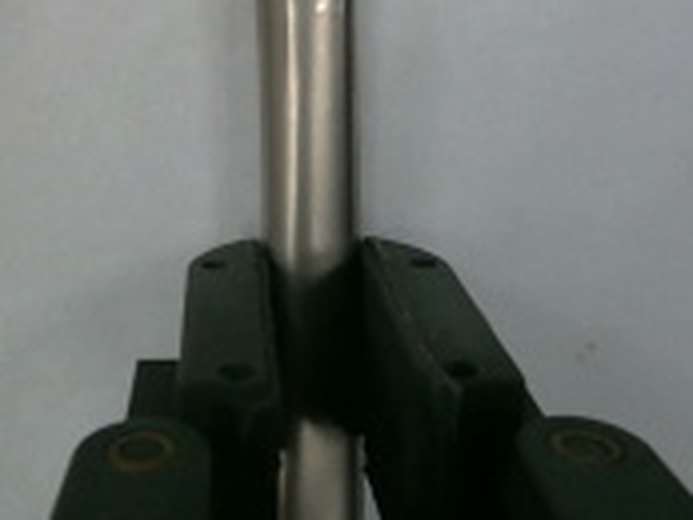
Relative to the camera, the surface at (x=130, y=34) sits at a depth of 10.3 centimeters.
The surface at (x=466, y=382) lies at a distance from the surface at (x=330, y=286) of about 2.6 centimeters.
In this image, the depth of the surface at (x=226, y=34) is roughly 10.3 centimeters.
